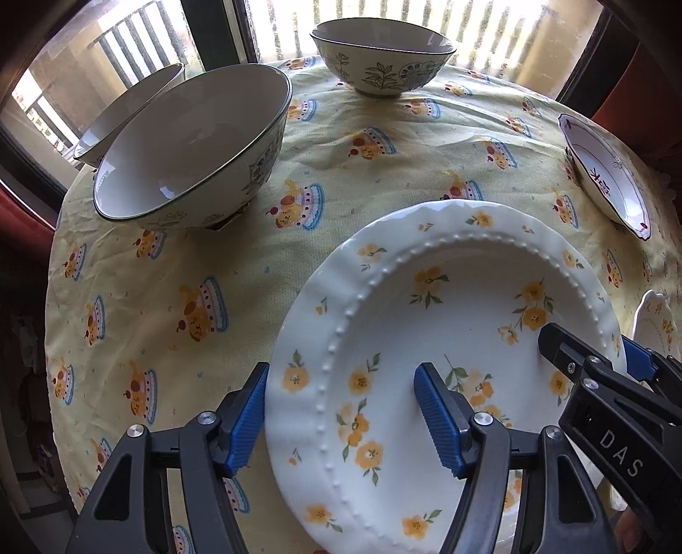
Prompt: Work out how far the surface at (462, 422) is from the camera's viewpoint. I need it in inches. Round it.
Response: Relative to the camera, the surface at (462, 422) sits at a depth of 3 in.

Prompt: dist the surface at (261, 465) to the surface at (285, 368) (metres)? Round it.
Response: As the crow flies, the surface at (261, 465) to the surface at (285, 368) is 0.07 m.

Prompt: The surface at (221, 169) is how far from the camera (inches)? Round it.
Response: The surface at (221, 169) lies at roughly 3 in from the camera.

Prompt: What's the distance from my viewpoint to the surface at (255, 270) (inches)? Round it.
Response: The depth of the surface at (255, 270) is 6 in.

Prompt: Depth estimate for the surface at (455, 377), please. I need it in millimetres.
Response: The z-distance from the camera to the surface at (455, 377) is 122 mm.

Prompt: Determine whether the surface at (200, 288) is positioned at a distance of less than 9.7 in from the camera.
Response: yes

